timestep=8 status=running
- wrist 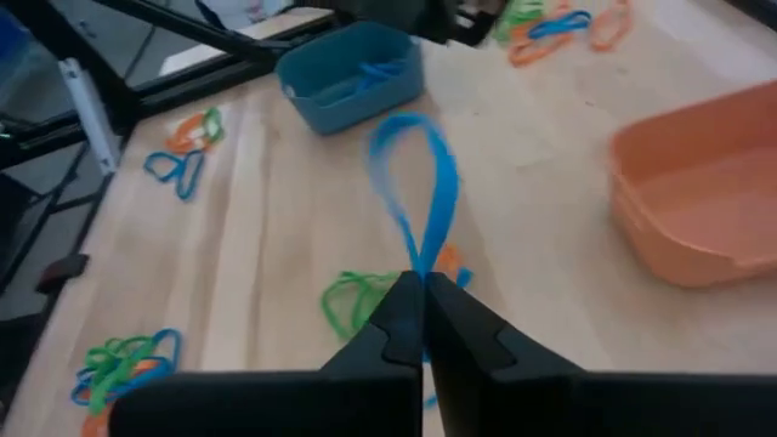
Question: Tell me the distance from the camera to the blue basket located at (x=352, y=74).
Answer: ~0.475 m

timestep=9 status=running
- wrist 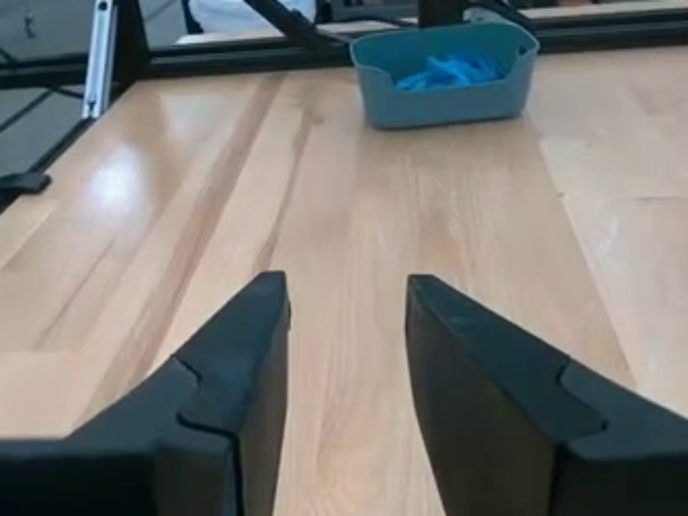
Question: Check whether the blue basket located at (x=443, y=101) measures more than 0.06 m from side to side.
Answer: Yes

